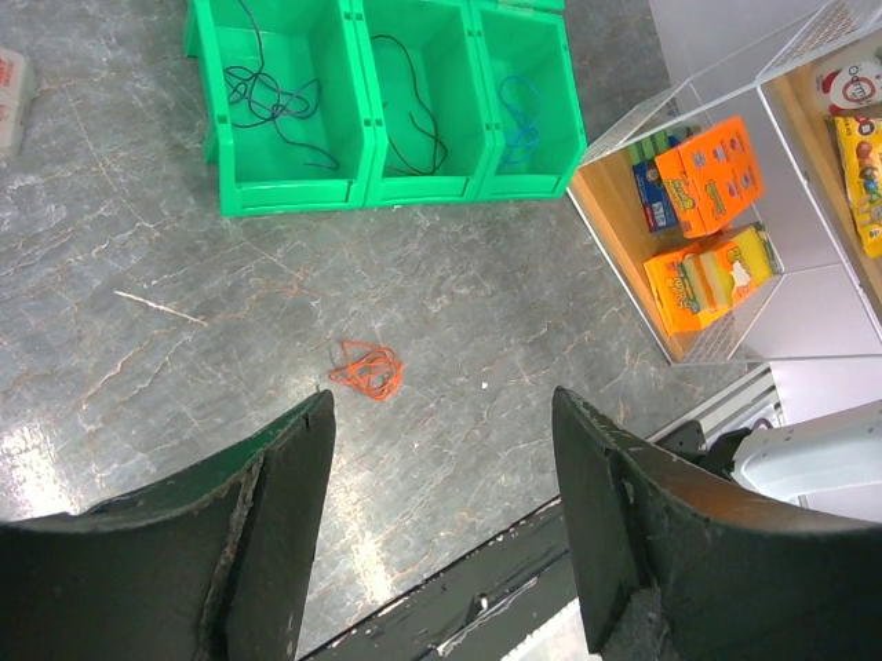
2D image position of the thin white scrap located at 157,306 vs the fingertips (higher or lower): Higher
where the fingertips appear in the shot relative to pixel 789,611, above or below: Above
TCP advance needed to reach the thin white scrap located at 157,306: 20.6 centimetres
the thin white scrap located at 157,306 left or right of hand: Left
